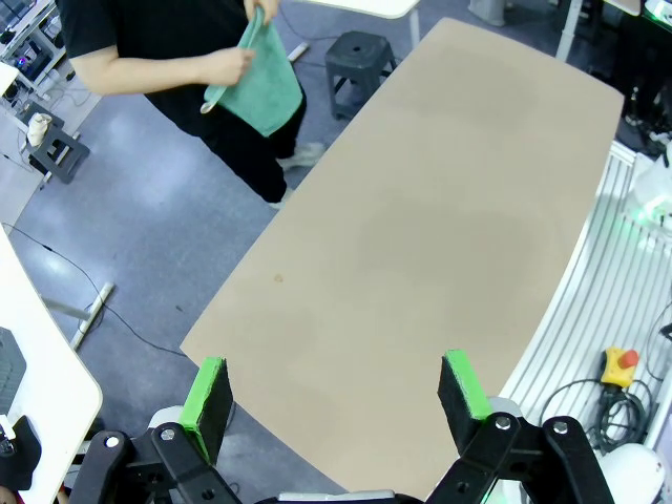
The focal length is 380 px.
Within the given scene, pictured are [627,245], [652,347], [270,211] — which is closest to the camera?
[652,347]

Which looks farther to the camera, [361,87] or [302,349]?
[361,87]

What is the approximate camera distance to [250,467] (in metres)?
1.50

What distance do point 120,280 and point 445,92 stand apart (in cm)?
198.4

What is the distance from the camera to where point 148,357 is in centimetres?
179.4

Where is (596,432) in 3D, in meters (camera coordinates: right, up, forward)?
(0.578, -0.381, 0.635)

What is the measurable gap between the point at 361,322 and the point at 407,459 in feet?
0.91

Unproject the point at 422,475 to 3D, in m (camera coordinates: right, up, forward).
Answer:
(0.161, -0.395, 0.607)

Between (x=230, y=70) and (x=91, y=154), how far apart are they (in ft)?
8.00

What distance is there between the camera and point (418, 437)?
0.63m

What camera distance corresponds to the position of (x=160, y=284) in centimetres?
192.6

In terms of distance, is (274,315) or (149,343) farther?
(149,343)

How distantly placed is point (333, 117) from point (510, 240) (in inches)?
61.63

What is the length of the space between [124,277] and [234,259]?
2.454 feet

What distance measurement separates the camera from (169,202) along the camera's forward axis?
2103 mm

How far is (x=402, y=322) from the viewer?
71.3 cm

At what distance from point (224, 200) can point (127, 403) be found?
1238 millimetres

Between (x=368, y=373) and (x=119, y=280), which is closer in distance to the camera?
(x=368, y=373)

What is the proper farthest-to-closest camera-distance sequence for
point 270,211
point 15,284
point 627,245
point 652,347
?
point 270,211 → point 15,284 → point 627,245 → point 652,347

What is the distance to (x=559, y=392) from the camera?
71.6 cm

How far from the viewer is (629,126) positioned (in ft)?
5.45

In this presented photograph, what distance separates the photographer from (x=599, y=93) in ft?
2.60

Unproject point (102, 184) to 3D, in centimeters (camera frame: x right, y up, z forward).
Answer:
(-164.9, 53.0, 233.5)
